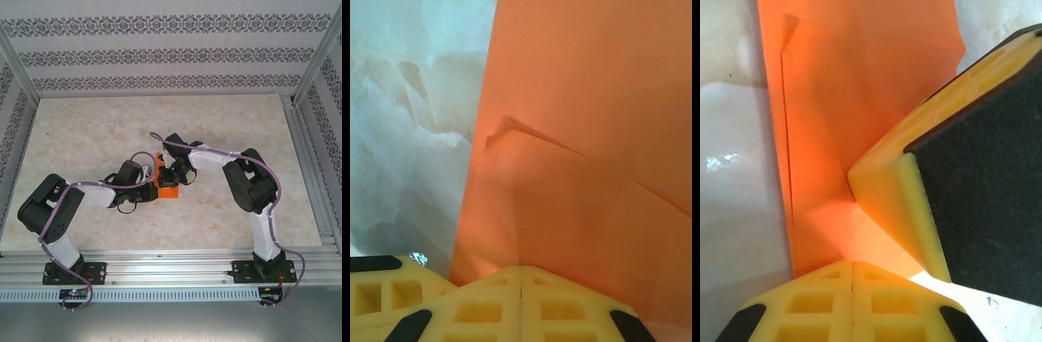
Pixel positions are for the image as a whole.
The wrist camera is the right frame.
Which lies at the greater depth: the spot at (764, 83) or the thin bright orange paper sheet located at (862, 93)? The thin bright orange paper sheet located at (862, 93)
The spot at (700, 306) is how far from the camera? Approximately 6.7 cm
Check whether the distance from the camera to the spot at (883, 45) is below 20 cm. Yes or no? Yes
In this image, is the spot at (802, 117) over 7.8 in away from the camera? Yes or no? No
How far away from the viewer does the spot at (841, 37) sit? Approximately 9.1 cm
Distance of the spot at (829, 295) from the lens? Approximately 7.0 cm
